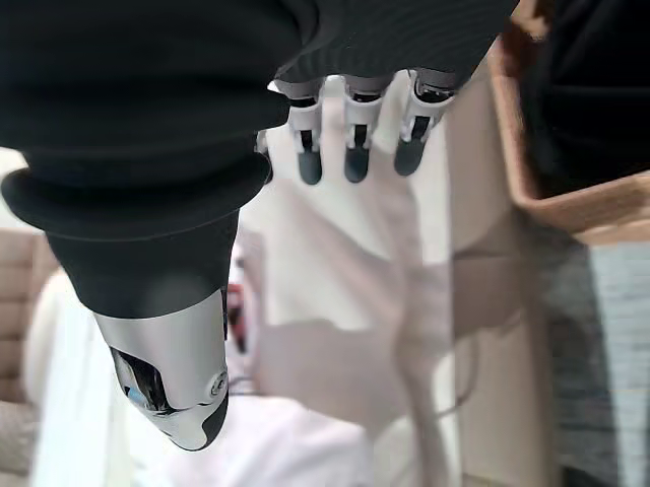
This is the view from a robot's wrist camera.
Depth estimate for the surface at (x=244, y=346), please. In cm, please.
Looks like 30.2 centimetres.
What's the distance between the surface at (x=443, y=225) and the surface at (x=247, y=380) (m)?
~0.269 metres
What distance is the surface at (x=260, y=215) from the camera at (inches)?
Around 12.8 inches.
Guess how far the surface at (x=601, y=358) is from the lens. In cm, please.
42.4 centimetres from the camera.
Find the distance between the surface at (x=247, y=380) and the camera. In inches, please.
Somewhere near 11.6 inches.
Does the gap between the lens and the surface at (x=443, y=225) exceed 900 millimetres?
No
